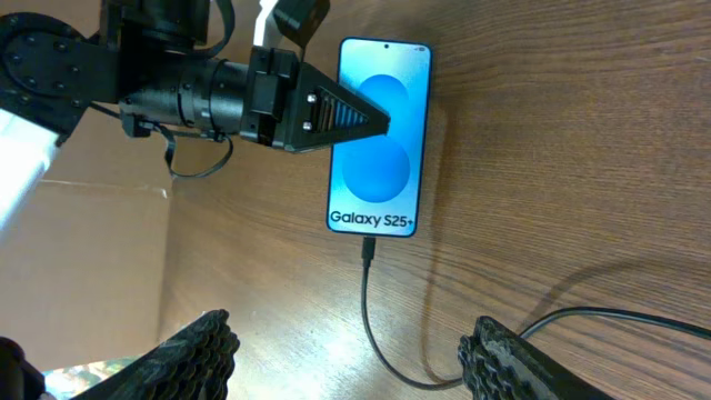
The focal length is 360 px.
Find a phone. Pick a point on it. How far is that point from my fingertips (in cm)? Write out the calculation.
Where the fingertips would meet: at (351, 331), depth ≈ 9.5 cm
Phone: at (383, 66), depth ≈ 28.5 cm
Forward = object depth - fingertip depth = 28.5 - 9.5 = 19.0 cm
Right of the fingertips ≈ 2.5 cm
Down from the fingertips ≈ -14.0 cm
Straight-line distance = √(forward² + right² + down²) = √(19.0² + 2.5² + (-14.0)²) = 23.7 cm
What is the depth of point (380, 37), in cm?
37.0
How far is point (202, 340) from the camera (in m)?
0.078
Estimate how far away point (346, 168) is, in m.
0.295
